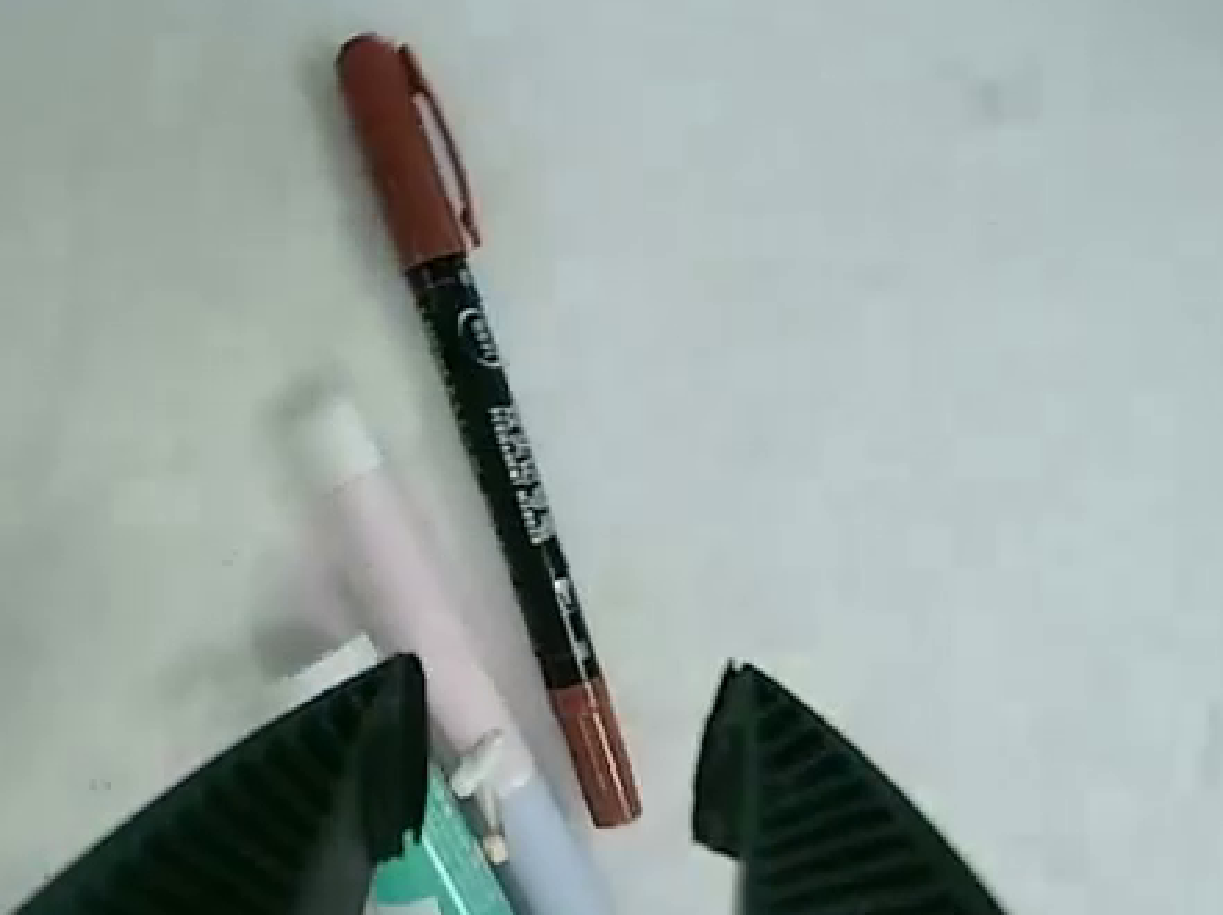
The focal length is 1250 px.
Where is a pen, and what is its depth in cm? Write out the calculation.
Pixel: (375, 70)
Endpoints: (371, 38), (636, 817)
Size in pixels = sqrt((636 - 371)**2 + (817 - 38)**2) = 823 px
True size ~ 14.4 cm
Depth = focal length * true size / size in pixels = 1250 * 14.4 / 823 = 21.9 cm
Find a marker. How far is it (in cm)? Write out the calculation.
Pixel: (370, 536)
Endpoints: (463, 795), (534, 757)
Size in pixels = sqrt((534 - 463)**2 + (795 - 757)**2) = 81 px
True size ~ 1.4 cm
Depth = focal length * true size / size in pixels = 1250 * 1.4 / 81 = 21.6 cm
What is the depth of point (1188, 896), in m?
0.239
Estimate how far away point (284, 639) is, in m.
0.214
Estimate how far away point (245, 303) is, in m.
0.220
